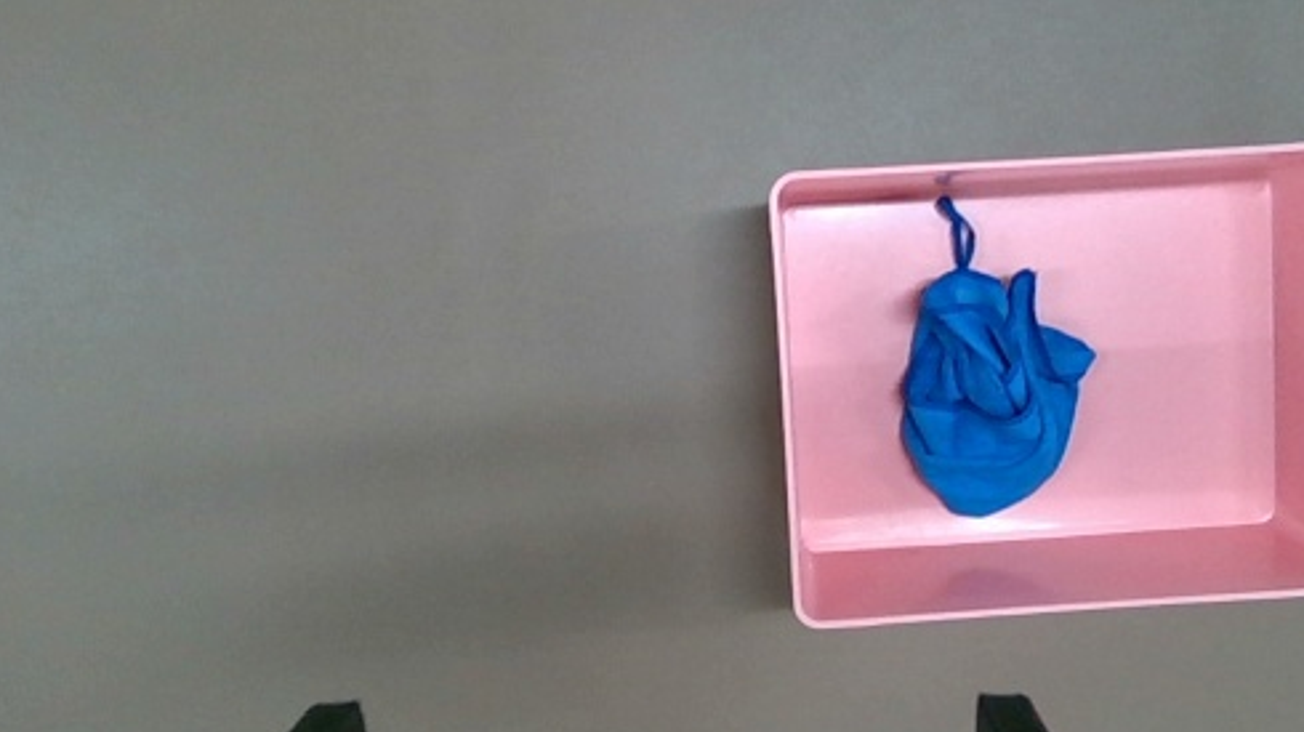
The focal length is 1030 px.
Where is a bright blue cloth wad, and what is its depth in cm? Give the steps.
Position in the image: (991, 376)
Edges: (969, 515), (1016, 275)
Apparent size = sqrt((1016 - 969)^2 + (515 - 275)^2) = 245 px
Actual size: about 14.7 cm
Depth = focal length * actual size / apparent size = 1030 * 14.7 / 245 = 61.8 cm
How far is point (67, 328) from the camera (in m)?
0.627
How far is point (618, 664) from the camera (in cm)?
64.8
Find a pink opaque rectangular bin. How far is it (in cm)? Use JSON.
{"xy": [1222, 278], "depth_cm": 62.6}
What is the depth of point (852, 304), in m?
0.628
